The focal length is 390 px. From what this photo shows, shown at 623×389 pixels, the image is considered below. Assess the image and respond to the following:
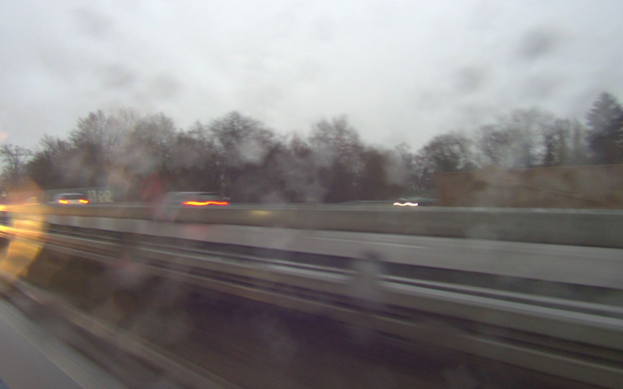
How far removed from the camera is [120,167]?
4831 centimetres

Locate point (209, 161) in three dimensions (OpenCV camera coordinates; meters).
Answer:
(-15.02, -4.72, 56.71)

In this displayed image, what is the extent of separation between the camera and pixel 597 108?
236 feet

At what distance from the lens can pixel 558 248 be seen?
83.3 inches

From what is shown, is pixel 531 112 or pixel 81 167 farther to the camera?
pixel 531 112

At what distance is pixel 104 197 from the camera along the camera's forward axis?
1811 inches

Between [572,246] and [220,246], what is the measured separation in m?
8.85

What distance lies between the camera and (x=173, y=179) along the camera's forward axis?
1923 inches

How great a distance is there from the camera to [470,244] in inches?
94.8

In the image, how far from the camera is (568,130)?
63147 millimetres

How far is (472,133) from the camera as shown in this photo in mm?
74878

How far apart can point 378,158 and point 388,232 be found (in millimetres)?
53089

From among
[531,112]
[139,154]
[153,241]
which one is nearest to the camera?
[153,241]

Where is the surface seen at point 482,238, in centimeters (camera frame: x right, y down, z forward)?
(104, 26, 240)

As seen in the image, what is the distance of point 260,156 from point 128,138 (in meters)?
19.3

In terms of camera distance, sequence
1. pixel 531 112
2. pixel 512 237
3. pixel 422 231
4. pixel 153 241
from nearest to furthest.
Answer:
pixel 512 237
pixel 422 231
pixel 153 241
pixel 531 112

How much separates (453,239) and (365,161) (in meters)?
45.6

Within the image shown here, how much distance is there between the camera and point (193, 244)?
10.4m

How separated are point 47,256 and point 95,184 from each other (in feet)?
166

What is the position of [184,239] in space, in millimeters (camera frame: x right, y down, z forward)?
(-3923, 1342, 11874)

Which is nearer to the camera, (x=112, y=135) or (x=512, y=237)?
(x=512, y=237)

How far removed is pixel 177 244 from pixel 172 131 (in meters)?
52.6

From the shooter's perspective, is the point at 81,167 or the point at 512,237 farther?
the point at 81,167
